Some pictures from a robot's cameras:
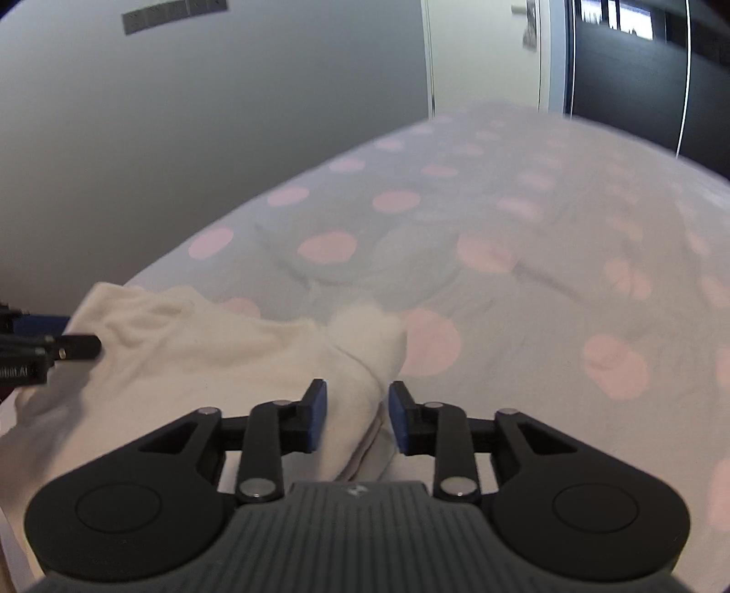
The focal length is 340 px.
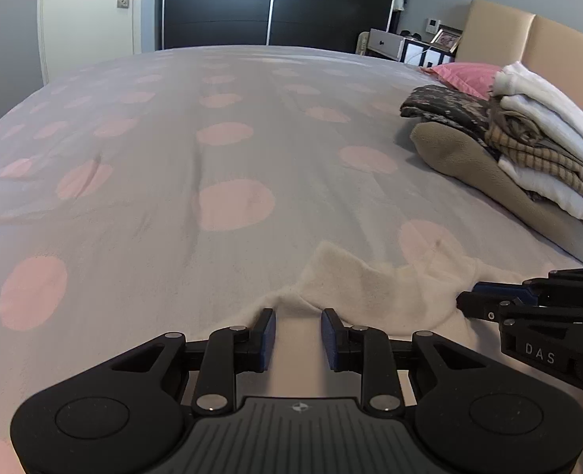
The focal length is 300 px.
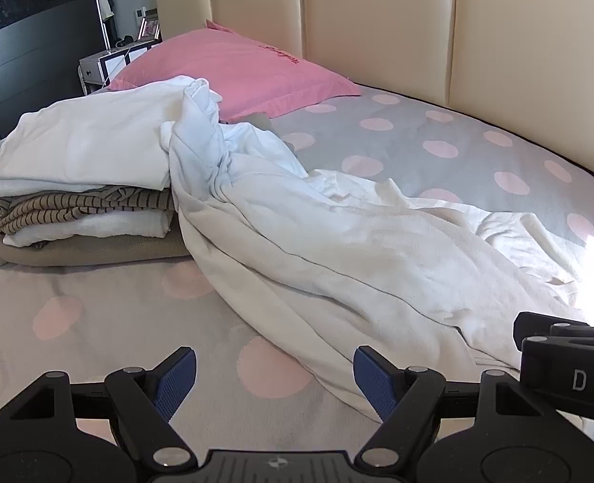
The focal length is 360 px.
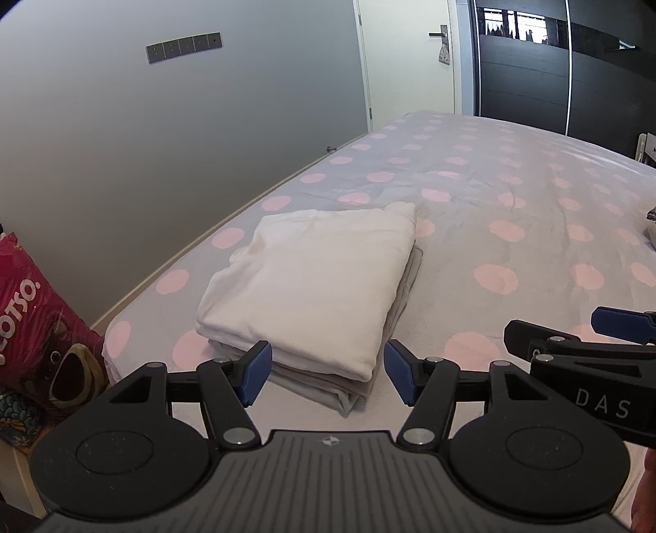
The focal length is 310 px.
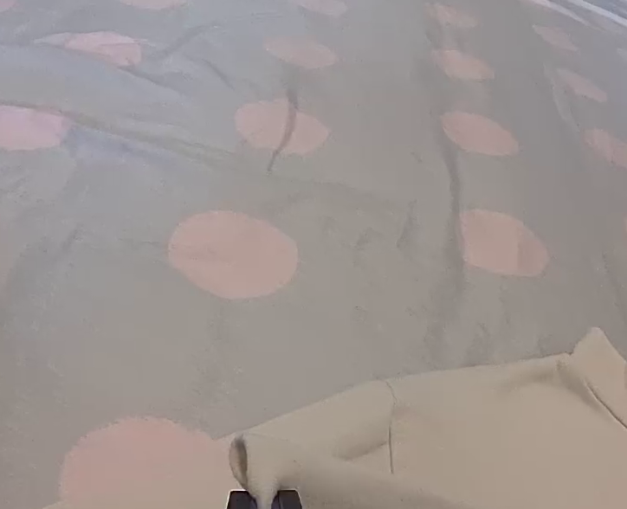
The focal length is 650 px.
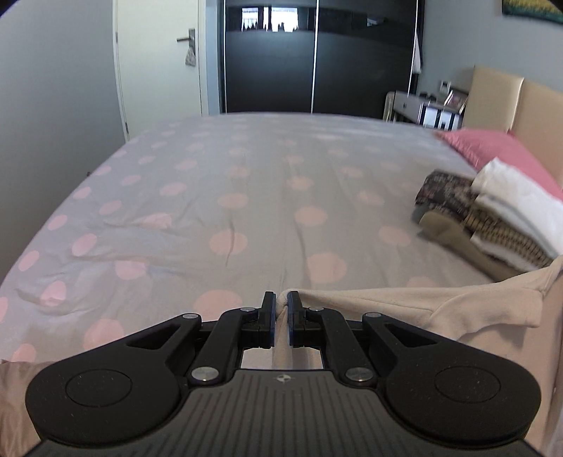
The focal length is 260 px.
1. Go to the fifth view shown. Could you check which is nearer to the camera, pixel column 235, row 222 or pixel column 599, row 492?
pixel column 599, row 492
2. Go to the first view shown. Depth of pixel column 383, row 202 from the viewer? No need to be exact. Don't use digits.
nineteen inches
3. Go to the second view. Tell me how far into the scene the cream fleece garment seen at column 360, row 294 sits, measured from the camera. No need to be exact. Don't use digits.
seven inches
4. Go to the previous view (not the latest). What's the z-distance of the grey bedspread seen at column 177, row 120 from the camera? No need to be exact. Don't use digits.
eighteen inches
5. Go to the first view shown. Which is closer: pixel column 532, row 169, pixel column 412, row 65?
pixel column 532, row 169
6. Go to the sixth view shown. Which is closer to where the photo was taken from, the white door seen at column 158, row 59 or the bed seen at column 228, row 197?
the bed
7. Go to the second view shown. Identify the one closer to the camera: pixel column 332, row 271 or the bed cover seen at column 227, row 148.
pixel column 332, row 271
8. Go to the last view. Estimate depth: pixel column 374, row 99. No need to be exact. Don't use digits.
eighty-four inches
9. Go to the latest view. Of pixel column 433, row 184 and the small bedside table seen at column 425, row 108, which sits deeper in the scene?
the small bedside table seen at column 425, row 108
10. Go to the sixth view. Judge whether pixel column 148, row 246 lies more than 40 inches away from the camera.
nope
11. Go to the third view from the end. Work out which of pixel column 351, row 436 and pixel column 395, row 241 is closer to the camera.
pixel column 351, row 436
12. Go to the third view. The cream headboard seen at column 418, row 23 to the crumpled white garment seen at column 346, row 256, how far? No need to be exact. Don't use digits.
twenty-nine inches
